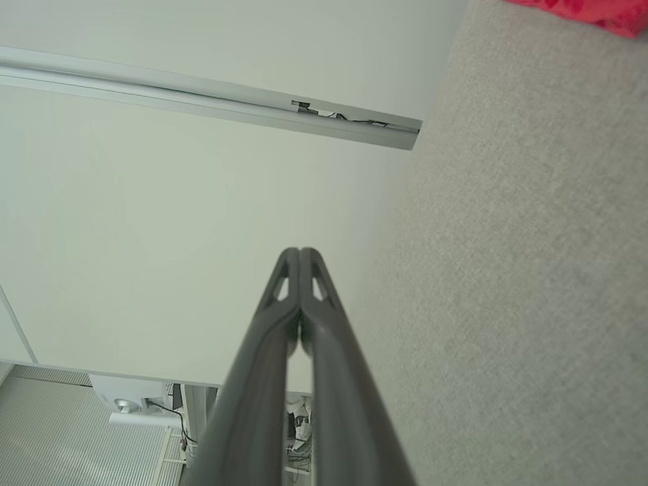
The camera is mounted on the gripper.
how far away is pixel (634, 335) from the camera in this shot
13.0 cm
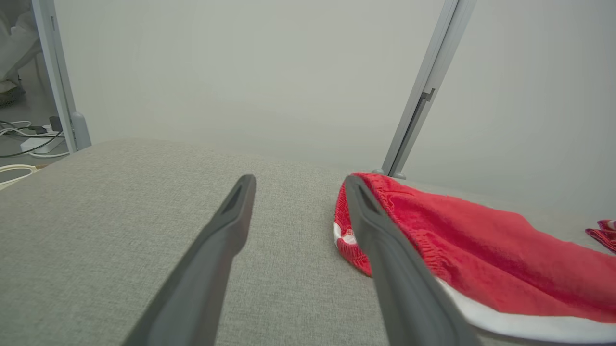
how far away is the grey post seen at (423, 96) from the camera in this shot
66.0 cm
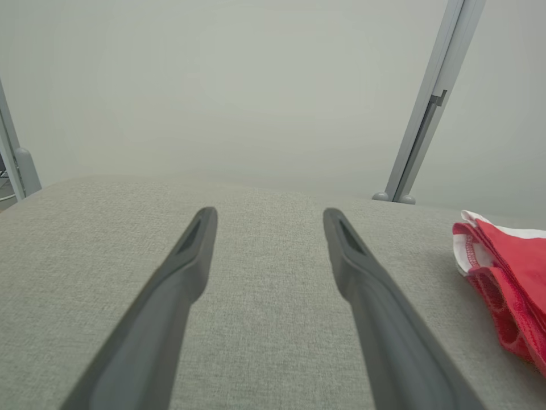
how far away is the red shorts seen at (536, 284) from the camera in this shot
20.3 cm
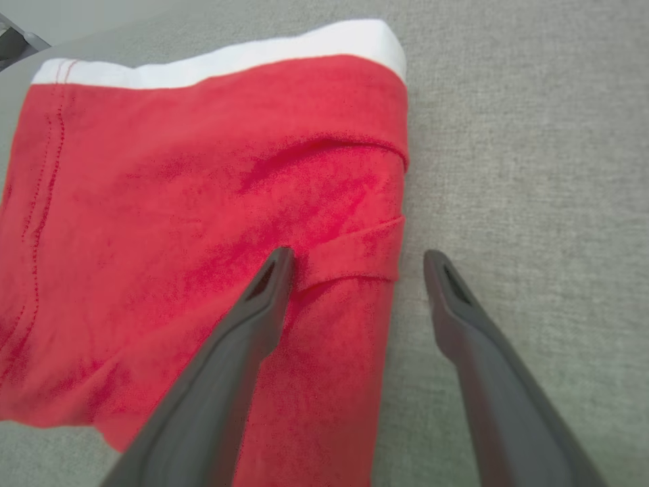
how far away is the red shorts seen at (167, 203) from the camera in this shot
13.0 cm
